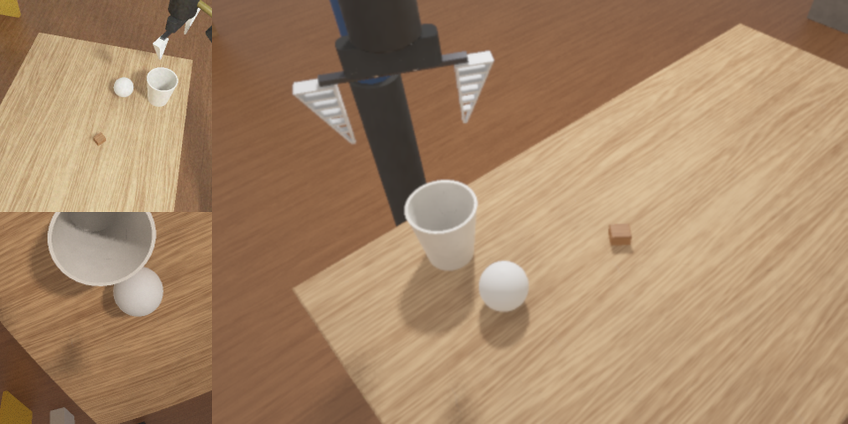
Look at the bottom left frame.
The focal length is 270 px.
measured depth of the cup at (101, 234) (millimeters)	272
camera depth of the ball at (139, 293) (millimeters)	276
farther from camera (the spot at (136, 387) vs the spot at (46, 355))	spot at (136, 387)
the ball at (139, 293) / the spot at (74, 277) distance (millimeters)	85
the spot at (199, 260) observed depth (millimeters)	321
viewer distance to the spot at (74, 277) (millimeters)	215
